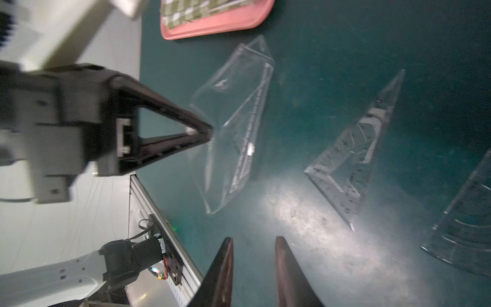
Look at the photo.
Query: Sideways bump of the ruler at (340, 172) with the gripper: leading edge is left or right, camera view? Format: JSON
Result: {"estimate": "right"}
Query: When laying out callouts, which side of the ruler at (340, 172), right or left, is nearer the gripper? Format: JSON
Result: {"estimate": "left"}
